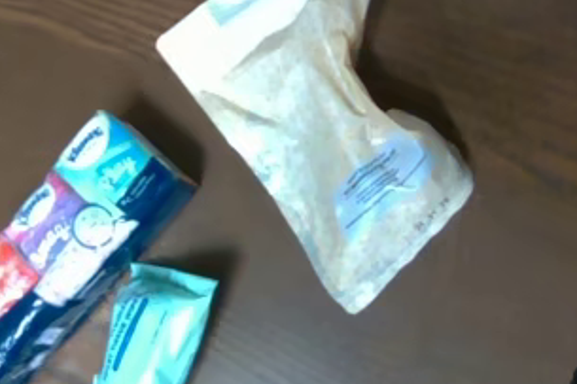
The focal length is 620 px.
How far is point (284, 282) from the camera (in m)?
0.409
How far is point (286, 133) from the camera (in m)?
0.411
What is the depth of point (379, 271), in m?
0.381
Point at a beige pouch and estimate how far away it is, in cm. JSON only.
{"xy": [364, 176], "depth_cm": 36.1}
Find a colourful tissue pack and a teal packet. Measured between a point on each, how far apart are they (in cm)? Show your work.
Colourful tissue pack: at (40, 273), depth ≈ 38.5 cm
Teal packet: at (163, 303), depth ≈ 37.5 cm
Difference in the image plane ≈ 8.0 cm
Depth difference = 38.5 − 37.5 = 1.0 cm
Total distance = √(difference in the image plane² + depth difference²) = √(8.0² + 1.0²) = 8.1 cm
